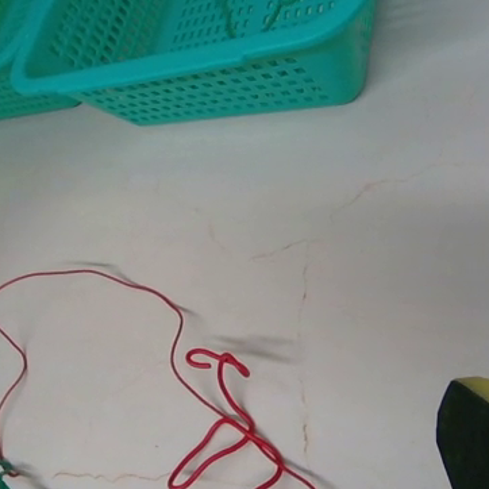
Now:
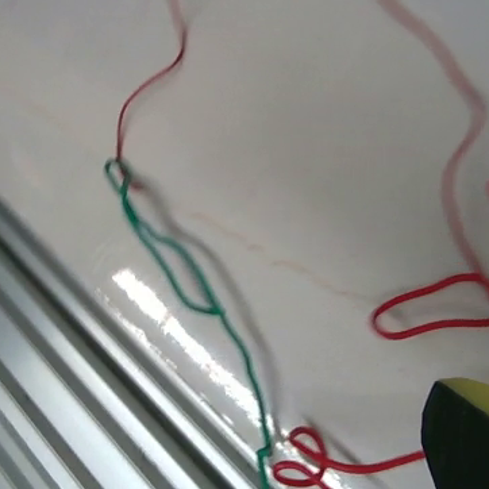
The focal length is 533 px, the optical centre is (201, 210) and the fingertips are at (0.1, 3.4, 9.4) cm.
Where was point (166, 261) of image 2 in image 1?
out of view
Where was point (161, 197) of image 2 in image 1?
[33, 474]
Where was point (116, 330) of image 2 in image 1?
out of view
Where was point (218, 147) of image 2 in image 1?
[59, 418]
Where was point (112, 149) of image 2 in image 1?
out of view
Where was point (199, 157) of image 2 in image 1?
[49, 431]
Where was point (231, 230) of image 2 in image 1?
[82, 472]
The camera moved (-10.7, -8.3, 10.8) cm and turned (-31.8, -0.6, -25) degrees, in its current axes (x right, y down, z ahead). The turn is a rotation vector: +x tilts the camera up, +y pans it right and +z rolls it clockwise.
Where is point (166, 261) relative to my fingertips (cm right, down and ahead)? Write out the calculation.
Same point in image 1: out of view, so can't triangulate
Depth by eye ~ 26.2 cm
Right of the camera = (x - centre x) * depth / focal length = (166 - 201) * 26.2 / 533 = -1.7 cm
Down from the camera = (y - centre y) * depth / focal length = (261 - 210) * 26.2 / 533 = 2.5 cm
Offset = (right, down, depth) - fingertips = (-1.7, 2.5, 26.2) - (0.1, 3.4, 9.4) = (-1.8, -0.9, 16.8) cm
Would closing now pinch that exact spot? no
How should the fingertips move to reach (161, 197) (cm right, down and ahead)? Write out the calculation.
Same point in image 1: (33, 474)
Lens distortion: small
Corrected for the turn = (33, 474) rotated by (31.8, 0.6, 25) degrees = (23, 82)
Shift in x = 23 - 161 = -138 px
Pixels from centre = 23 - 201 = -178 px
Depth = (focal length * move right - pixels from centre * move ahead) / shift = (533 * (-10.7) - (-178) * 10.8) / (-138) = (-5703.1 - (-1922.4)) / (-138) = -3780.7 / (-138) = 27.4 cm
Right of the camera = (x - centre x) * depth / focal length = (161 - 201) * 27.4 / 533 = -2.1 cm
Down from the camera = (y - centre y) * depth / focal length = (197 - 210) * 27.4 / 533 = -0.7 cm
Offset = (right, down, depth) - fingertips = (-2.1, -0.7, 27.4) - (0.1, 3.4, 9.4) = (-2.2, -4.1, 18.0) cm
Would closing now pinch that exact spot? no
